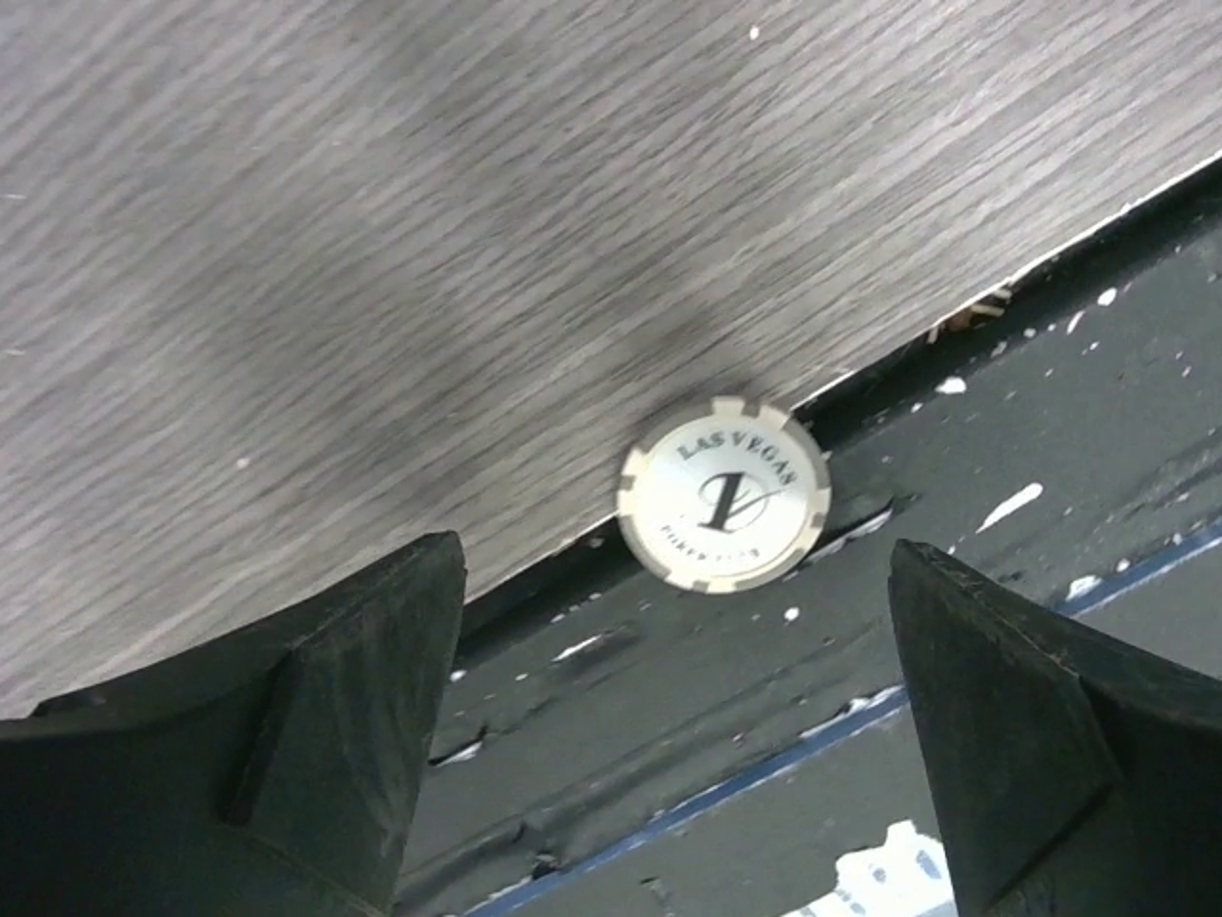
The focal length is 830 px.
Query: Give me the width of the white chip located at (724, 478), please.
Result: approximately 40 mm
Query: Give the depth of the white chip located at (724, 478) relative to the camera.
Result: approximately 153 mm
